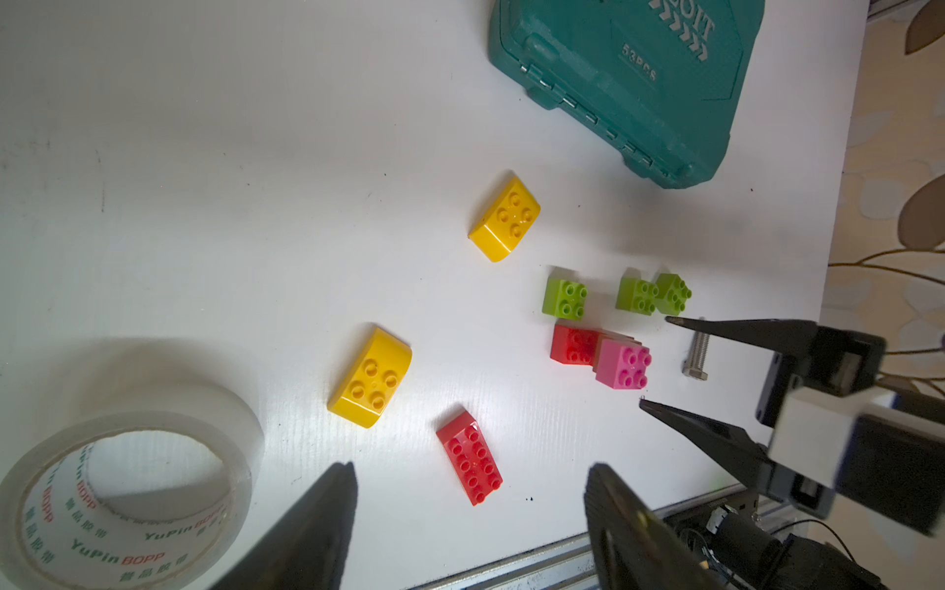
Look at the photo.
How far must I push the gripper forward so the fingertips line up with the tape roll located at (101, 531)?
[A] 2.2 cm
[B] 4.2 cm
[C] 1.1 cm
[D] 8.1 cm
B
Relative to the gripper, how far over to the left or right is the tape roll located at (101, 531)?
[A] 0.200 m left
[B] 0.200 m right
A
